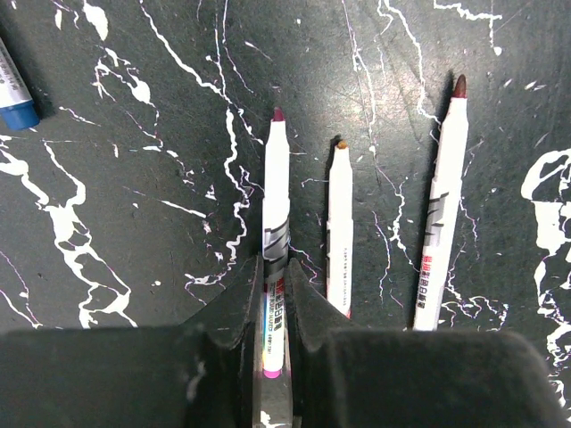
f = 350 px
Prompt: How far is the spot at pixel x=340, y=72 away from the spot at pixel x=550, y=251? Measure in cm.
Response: 12.3

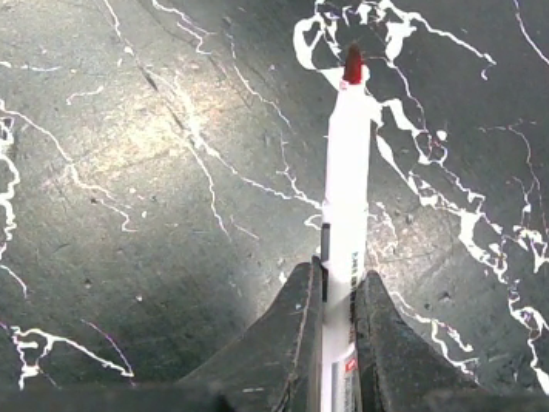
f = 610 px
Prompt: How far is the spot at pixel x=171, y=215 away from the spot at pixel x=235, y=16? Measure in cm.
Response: 7.9

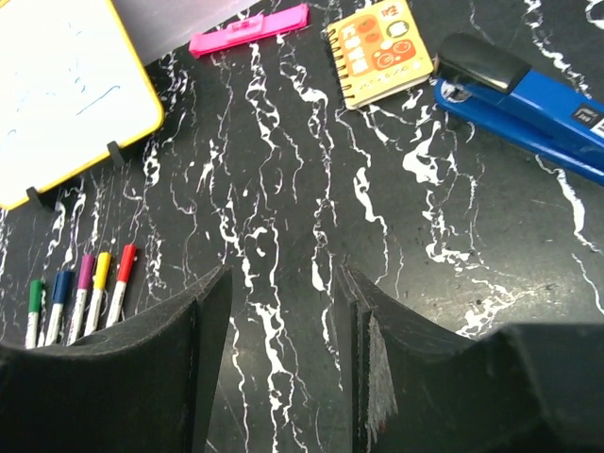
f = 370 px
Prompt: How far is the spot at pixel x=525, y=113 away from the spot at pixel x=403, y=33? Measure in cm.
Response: 15.0

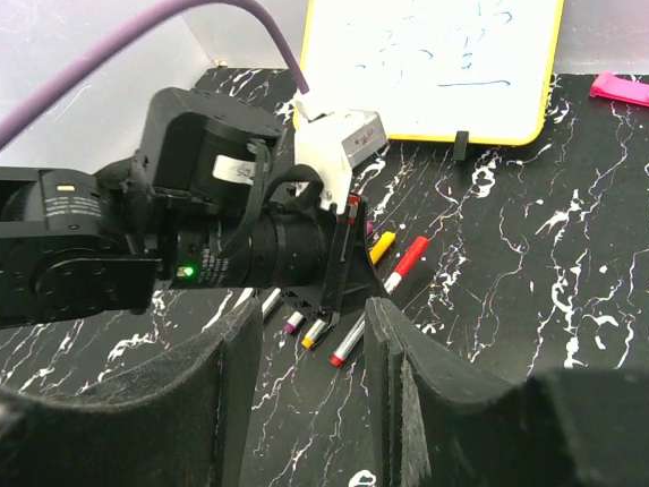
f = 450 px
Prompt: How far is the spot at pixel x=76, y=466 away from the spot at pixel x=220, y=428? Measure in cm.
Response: 5.0

